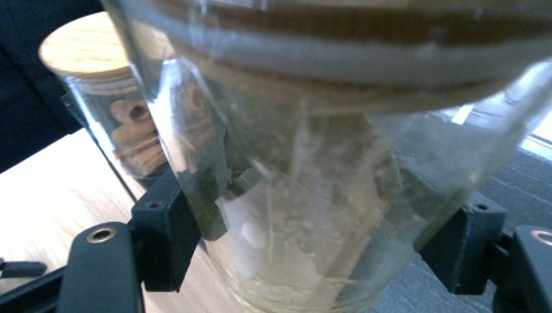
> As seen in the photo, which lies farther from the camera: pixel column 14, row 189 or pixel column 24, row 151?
pixel column 24, row 151
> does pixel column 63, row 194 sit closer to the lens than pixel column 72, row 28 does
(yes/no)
no
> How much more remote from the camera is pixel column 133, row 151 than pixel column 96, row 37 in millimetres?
31
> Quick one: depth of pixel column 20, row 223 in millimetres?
408
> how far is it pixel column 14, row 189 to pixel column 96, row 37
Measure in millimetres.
454
